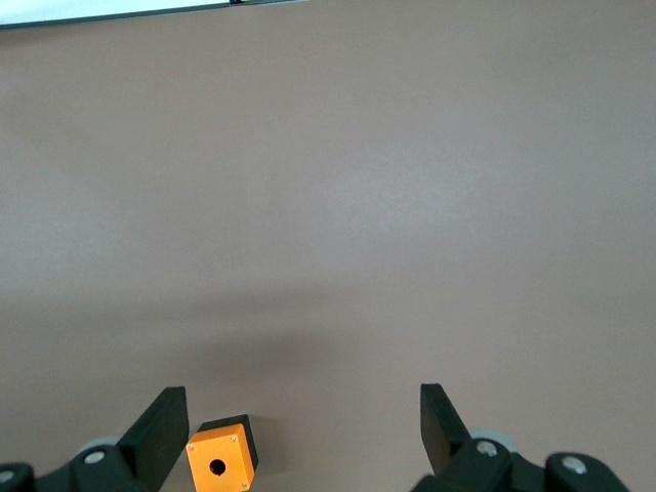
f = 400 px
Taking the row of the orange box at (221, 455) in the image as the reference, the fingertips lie above it.
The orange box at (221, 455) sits 43.9 cm from the gripper's fingertips.
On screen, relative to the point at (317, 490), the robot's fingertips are higher.
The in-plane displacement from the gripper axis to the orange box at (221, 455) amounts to 13.0 cm to the left and 25.6 cm down.
